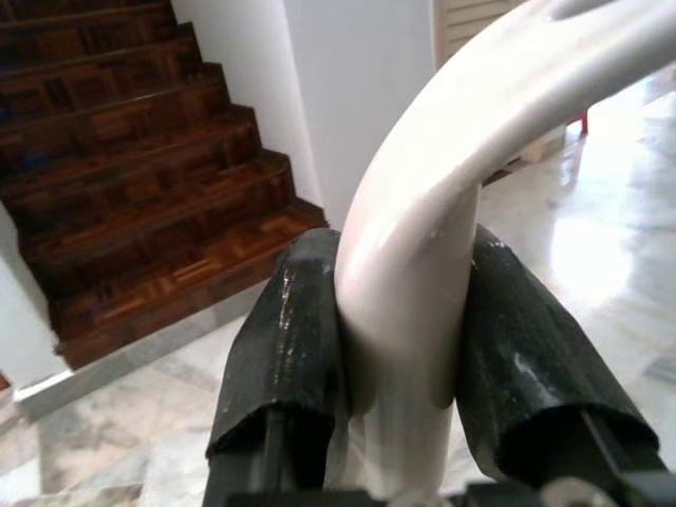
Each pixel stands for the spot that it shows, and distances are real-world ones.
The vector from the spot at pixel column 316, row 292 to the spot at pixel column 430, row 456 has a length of 5 cm.
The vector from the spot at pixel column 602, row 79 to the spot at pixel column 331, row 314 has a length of 6 cm.
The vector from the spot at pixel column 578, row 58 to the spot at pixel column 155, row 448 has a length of 119 cm.
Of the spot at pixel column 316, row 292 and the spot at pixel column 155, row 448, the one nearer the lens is the spot at pixel column 316, row 292.
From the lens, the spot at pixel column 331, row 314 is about 6 cm away.
